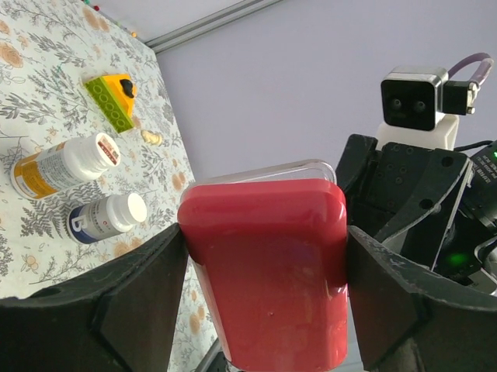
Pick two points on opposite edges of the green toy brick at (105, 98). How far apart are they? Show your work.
Real span: about 9.4 cm
Edges: (92, 80), (126, 129)
Span in pixels = sqrt((126 - 92)^2 + (129 - 80)^2) = 60 px
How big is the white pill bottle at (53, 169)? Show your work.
Real span: about 11.8 cm
Edges: (12, 185), (118, 146)
Span in pixels = sqrt((118 - 12)^2 + (185 - 146)^2) = 113 px
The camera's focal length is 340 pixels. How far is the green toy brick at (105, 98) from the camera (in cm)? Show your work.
Distance = focal length * real span / span in pixels = 340 * 9.4 / 60 = 53.3 cm
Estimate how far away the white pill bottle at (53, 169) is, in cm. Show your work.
Distance = focal length * real span / span in pixels = 340 * 11.8 / 113 = 35.5 cm
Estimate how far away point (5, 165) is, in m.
0.358
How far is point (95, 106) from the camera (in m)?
0.549
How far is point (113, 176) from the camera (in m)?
0.539
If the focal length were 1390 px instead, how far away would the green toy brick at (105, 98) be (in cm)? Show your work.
Distance = focal length * real span / span in pixels = 1390 * 9.4 / 60 = 217.8 cm
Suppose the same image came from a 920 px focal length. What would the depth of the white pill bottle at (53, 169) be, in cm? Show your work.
Distance = focal length * real span / span in pixels = 920 * 11.8 / 113 = 96.1 cm
